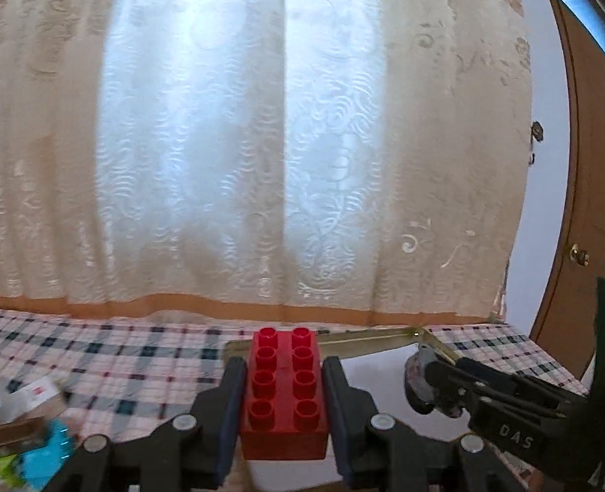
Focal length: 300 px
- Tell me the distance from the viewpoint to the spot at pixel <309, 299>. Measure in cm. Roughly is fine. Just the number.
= 47
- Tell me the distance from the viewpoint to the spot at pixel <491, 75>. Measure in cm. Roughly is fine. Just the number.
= 39
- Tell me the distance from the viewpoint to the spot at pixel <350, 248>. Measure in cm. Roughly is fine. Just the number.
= 45
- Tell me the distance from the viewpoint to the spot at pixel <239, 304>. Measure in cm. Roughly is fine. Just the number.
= 45
